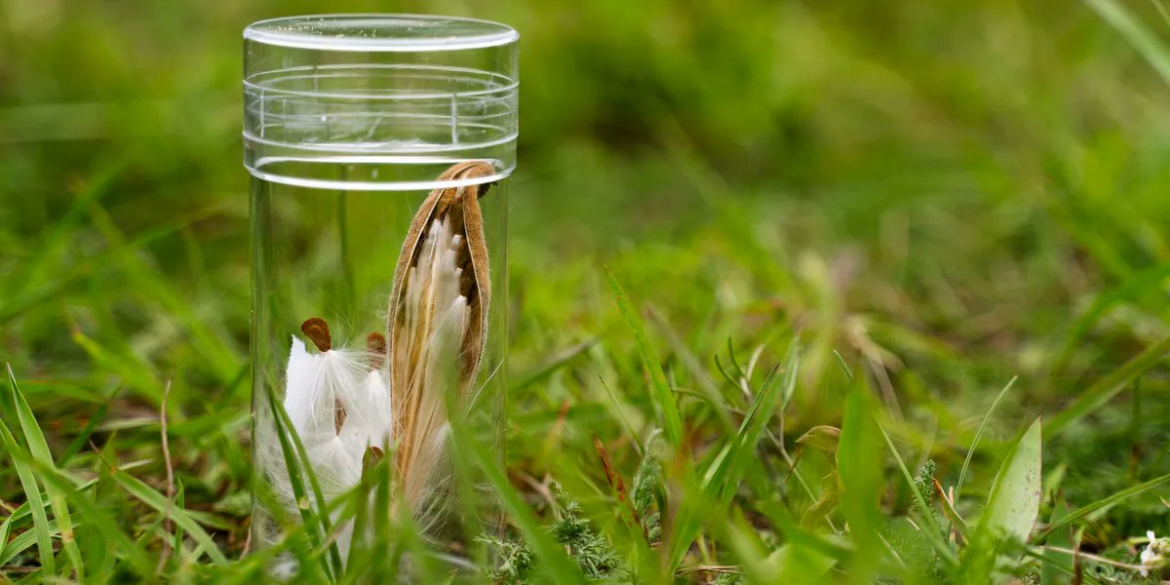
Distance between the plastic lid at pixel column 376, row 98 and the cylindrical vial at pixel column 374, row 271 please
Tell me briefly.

Around 34 millimetres.

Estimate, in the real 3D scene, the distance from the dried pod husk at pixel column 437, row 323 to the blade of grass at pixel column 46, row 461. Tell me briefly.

Looks like 83 millimetres.

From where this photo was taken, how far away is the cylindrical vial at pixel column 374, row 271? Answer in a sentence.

The depth is 339 millimetres.

